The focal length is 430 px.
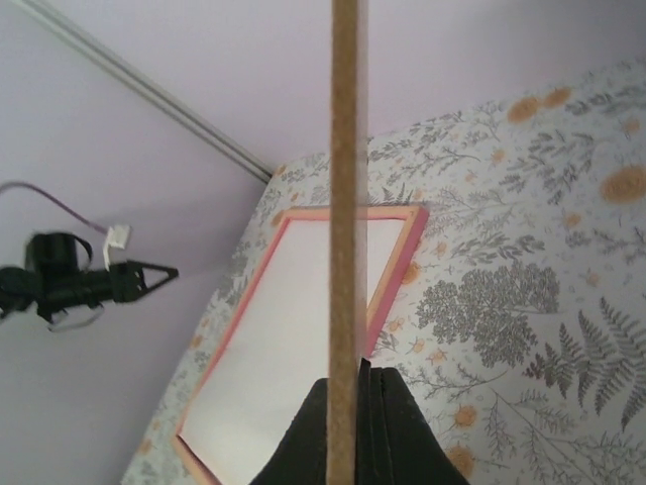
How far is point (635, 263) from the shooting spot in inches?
13.26

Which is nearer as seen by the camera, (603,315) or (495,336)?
(603,315)

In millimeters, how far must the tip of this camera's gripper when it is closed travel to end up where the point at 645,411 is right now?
299

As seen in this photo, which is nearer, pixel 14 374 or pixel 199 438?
pixel 199 438

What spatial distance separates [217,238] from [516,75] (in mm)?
684

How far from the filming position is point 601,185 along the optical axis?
0.392m

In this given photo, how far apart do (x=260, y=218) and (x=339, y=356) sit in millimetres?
873

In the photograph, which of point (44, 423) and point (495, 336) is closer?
point (495, 336)

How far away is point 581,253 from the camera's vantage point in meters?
0.374

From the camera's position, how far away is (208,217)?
963mm

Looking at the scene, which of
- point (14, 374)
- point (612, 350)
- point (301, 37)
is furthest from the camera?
point (14, 374)

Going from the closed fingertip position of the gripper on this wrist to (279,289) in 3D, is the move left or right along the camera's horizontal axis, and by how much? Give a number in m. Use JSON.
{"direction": "left", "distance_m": 0.078}

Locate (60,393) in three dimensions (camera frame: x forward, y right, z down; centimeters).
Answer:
(79.2, -47.6, 27.3)

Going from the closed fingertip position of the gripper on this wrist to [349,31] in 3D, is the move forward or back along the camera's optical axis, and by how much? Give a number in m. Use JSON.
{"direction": "back", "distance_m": 0.026}

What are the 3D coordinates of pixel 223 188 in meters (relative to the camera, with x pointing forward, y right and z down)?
(0.987, -0.224, -0.121)

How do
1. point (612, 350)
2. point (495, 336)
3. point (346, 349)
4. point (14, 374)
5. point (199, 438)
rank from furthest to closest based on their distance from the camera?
point (14, 374), point (199, 438), point (495, 336), point (612, 350), point (346, 349)

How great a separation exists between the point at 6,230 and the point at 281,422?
58.1 cm

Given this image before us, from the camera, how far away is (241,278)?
851 millimetres

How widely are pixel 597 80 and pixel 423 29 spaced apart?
7.90 inches

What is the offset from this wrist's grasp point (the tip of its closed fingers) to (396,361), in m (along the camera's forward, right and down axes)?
(0.373, 0.074, 0.094)

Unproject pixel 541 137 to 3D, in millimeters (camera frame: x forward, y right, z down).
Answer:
(474, 244, -117)

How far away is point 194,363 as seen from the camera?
81.9 cm

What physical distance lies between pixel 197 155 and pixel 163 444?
0.575 m

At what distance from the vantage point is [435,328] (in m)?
0.450

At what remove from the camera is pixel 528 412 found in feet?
1.117

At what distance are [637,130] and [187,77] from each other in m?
0.715

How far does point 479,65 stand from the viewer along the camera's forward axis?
0.525m
